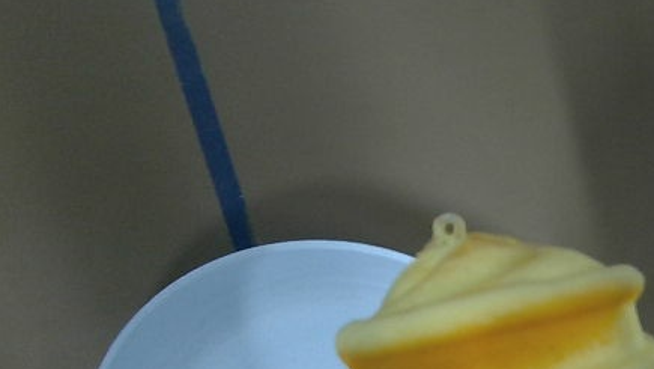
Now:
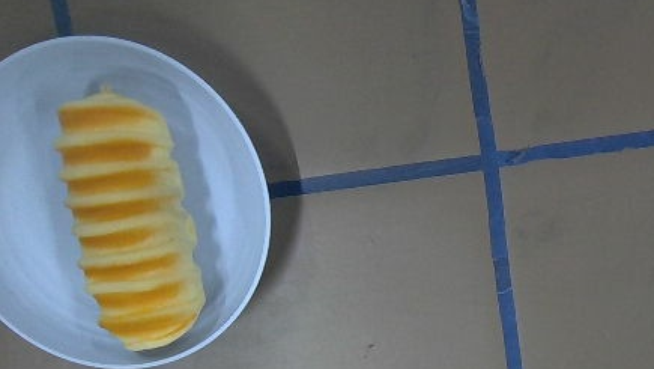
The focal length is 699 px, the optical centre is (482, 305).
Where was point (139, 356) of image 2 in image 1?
out of view
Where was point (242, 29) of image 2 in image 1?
[512, 193]
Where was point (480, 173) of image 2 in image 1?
out of view
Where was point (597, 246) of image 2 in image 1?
out of view
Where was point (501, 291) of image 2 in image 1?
out of view
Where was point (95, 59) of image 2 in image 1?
[302, 270]
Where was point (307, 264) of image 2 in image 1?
out of view
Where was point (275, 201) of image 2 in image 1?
out of view
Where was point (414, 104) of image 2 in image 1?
out of view
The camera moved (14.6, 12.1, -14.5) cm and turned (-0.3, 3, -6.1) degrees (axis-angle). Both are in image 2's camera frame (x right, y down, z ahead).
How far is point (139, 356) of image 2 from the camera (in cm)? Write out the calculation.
In image 1: out of view, so can't triangulate
Estimated depth ≈ 44.7 cm
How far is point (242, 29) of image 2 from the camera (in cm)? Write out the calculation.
In image 1: (512, 193)
Lens distortion: small
With the camera's turn undone = (512, 193) rotated by (0.3, -3, 6.1) degrees = (487, 191)
Parallax in x = 487 − 242 = 245 px
Pixels from centre = 487 − 482 = 5 px
Depth = (focal length × move right − pixels from centre × move ahead) / parallax = (699 × 14.6 − 5 × (-14.5)) / 245 = (10205.4 − (-72.5)) / 245 = 10277.9 / 245 = 42.0 cm
